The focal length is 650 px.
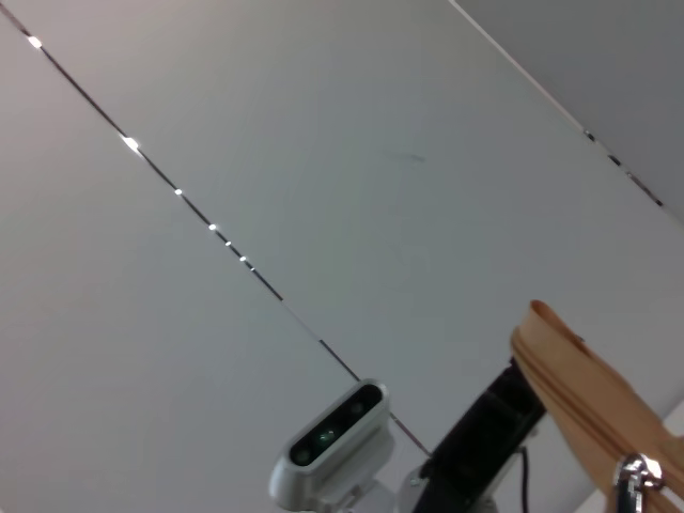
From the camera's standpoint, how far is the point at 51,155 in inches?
31.53

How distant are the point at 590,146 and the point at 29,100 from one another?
0.695 metres

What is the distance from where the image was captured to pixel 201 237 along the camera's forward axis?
2.606 ft

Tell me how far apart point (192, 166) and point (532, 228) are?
425 millimetres

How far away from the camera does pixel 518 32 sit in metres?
0.770

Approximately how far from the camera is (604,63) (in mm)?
698

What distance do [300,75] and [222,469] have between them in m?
0.489

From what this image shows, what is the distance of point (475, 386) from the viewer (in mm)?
781

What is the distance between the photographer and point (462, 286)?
0.791 metres

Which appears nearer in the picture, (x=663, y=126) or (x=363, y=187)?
(x=663, y=126)

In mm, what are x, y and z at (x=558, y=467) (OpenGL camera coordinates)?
(247, -247, -771)

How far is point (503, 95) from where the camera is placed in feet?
2.655

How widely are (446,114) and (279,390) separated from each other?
15.59 inches

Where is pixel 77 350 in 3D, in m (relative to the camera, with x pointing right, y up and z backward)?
(-0.325, -0.110, -0.782)

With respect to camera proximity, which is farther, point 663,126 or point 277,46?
point 277,46

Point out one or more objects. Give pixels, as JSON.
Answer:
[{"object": "slider", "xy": [640, 475]}]

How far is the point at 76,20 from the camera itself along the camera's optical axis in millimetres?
816
